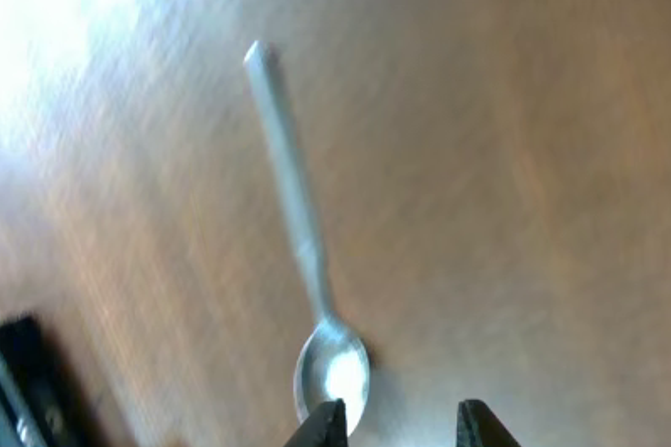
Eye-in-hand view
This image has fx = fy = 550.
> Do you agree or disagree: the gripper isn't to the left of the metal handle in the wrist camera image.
Agree
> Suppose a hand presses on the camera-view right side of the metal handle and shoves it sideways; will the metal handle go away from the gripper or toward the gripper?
Away from the gripper
